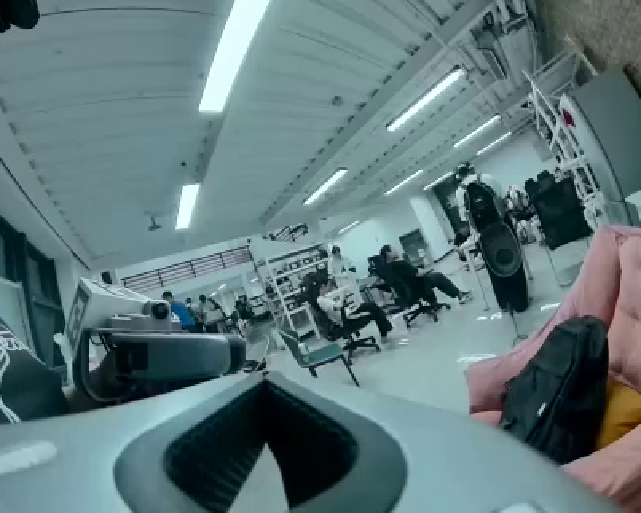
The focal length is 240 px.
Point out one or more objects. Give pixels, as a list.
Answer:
- backpack [557,387]

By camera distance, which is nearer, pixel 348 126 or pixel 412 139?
pixel 348 126

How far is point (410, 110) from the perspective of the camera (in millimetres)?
2807

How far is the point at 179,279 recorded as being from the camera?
3.786m

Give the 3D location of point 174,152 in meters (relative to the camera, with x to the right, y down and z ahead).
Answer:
(-1.534, -1.158, 2.163)

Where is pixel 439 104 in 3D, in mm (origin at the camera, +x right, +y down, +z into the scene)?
(2099, -2504, 3623)

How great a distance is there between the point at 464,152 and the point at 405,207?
1.963 m

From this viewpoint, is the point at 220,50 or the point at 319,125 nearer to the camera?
the point at 220,50

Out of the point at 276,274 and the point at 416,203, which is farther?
the point at 416,203

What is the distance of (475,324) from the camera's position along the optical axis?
8.272ft

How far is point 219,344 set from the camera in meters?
0.153

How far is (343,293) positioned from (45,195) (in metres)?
3.795

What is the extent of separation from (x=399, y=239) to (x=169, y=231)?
4328 millimetres

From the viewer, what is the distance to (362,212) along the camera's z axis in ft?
16.175

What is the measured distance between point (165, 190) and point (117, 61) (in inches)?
73.97

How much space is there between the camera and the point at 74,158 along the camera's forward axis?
1.421 meters

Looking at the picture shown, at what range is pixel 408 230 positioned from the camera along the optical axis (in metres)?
4.917

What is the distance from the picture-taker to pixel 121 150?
1723 millimetres
